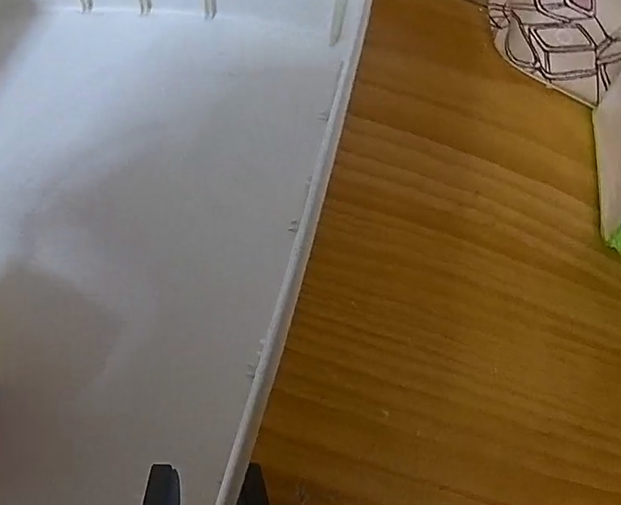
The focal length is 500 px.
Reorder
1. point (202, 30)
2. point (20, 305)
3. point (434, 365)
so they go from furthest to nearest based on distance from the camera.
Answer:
point (202, 30), point (434, 365), point (20, 305)

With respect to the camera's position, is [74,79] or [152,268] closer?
[152,268]

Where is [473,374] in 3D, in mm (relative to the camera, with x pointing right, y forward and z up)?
(73, 208, -50)

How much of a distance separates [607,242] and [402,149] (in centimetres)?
12.3

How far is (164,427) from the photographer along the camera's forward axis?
0.164 meters

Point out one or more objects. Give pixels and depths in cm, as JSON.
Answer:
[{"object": "table", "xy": [481, 426], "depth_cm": 19.9}]

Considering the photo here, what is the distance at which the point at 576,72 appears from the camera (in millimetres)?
250

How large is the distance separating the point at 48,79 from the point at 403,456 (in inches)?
9.94

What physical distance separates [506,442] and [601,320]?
0.286 ft

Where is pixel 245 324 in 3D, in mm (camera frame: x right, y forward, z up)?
(-24, 184, -27)

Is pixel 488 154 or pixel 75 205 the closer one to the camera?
pixel 75 205

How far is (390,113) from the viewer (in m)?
0.263

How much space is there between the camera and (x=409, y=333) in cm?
21.2

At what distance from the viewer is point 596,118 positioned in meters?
0.263

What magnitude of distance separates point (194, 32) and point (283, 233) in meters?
0.132

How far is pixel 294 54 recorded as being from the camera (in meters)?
0.246

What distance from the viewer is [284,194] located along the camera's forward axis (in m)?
0.210

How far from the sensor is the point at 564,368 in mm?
215
